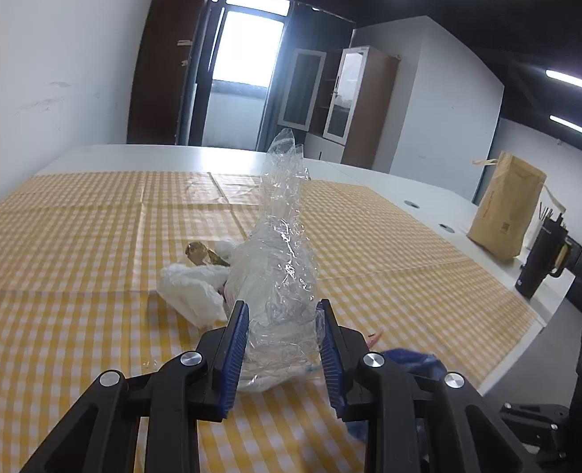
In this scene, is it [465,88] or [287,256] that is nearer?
[287,256]

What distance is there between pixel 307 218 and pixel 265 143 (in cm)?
314.9

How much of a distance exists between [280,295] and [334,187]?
2.769 ft

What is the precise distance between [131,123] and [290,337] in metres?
2.56

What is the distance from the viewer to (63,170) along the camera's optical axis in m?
0.59

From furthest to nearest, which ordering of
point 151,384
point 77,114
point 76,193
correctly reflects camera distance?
point 77,114 > point 76,193 > point 151,384

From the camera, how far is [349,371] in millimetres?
74

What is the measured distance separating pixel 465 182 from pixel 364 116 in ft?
5.74

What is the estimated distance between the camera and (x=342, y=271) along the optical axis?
45.0cm

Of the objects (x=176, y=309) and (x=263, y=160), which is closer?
(x=176, y=309)

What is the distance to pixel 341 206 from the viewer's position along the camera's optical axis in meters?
0.76

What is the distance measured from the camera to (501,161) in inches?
26.63

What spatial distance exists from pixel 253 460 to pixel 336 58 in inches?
138.79

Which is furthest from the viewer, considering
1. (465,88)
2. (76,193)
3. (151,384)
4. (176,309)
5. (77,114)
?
(465,88)

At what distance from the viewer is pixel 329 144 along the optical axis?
2.88m

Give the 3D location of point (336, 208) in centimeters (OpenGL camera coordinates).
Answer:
(12.5, 7.6, -73.8)

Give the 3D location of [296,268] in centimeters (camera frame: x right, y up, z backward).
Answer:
(0.2, -1.5, -12.6)

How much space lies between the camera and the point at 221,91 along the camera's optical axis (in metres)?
3.23

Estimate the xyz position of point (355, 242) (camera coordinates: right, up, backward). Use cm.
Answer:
(13.7, -1.2, -56.8)

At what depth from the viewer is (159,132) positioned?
6.956 feet

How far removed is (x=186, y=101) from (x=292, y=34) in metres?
1.63

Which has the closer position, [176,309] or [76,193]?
[176,309]

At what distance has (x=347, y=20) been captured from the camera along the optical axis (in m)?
2.86
